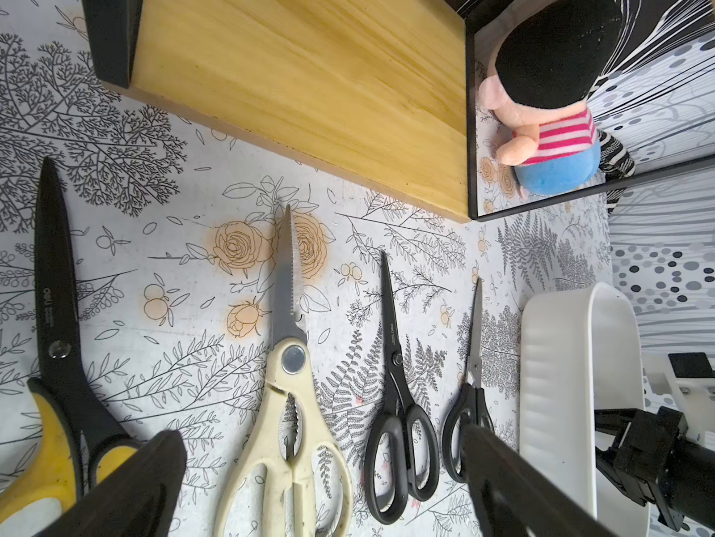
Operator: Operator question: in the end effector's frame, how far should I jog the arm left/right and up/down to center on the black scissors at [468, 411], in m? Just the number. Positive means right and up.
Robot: (0.133, -0.135)
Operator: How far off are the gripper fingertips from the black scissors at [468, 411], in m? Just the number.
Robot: 0.226
